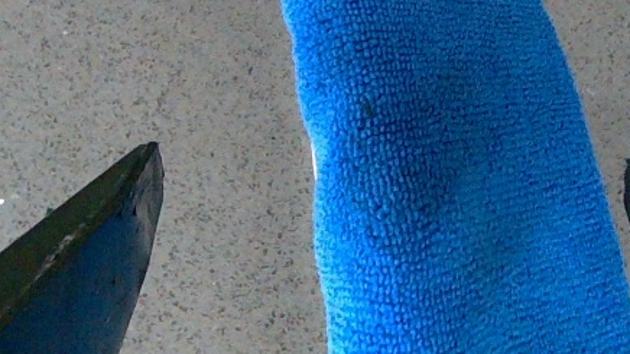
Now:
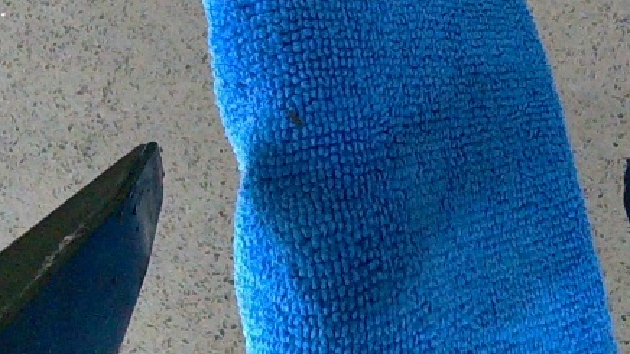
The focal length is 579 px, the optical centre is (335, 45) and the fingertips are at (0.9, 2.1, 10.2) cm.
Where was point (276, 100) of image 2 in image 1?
[352, 96]
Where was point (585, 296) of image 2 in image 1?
[606, 264]
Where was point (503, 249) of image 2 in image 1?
[535, 222]
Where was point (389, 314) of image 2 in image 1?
[446, 266]
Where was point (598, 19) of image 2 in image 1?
[614, 29]
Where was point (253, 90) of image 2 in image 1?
[332, 88]
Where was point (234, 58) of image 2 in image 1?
[316, 63]
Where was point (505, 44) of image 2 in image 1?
[531, 50]
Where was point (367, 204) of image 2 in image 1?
[426, 179]
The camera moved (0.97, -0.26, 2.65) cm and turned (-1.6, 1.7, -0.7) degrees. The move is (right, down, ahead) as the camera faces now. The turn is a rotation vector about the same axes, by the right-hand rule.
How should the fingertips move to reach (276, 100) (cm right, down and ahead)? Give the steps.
Match in image 1: (352, 96)
Lens distortion: small
Corrected for the turn = (352, 96) rotated by (1.6, -1.7, 0.7) degrees = (334, 80)
Shift in x = 334 - 276 = 58 px
Pixels from centre = 334 - 335 = -1 px
Depth = (focal length * move right - pixels from centre * move ahead) / shift = (579 * 0.97 - (-1) * 2.65) / 58 = (561.63 - (-2.65)) / 58 = 564.28 / 58 = 9.7 cm
Right of the camera = (x - centre x) * depth / focal length = (276 - 335) * 9.7 / 579 = -1.0 cm
Down from the camera = (y - centre y) * depth / focal length = (100 - 45) * 9.7 / 579 = 0.9 cm
From the fingertips = (right, down, depth) - fingertips = (-1.0, 0.9, 9.7) - (0.9, 2.1, 10.2) = (-1.9, -1.2, -0.5) cm
Between the fingers? maybe
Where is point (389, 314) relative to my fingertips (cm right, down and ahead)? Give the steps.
Match in image 1: (446, 266)
Lens distortion: small
Corrected for the turn = (446, 266) rotated by (1.6, -1.7, 0.7) degrees = (425, 248)
Shift in y = 248 - 314 = -66 px
Pixels from centre = 248 - 45 = 203 px
Depth = (focal length * move down - pixels from centre * move ahead) / shift = (579 * (-0.26) - 203 * 2.65) / (-66) = (-150.54 - 537.95) / (-66) = -688.49 / (-66) = 10.4 cm
Right of the camera = (x - centre x) * depth / focal length = (389 - 335) * 10.4 / 579 = 1.0 cm
Down from the camera = (y - centre y) * depth / focal length = (314 - 45) * 10.4 / 579 = 4.8 cm
From the fingertips = (right, down, depth) - fingertips = (1.0, 4.8, 10.4) - (0.9, 2.1, 10.2) = (0.1, 2.7, 0.2) cm
Between the fingers? no
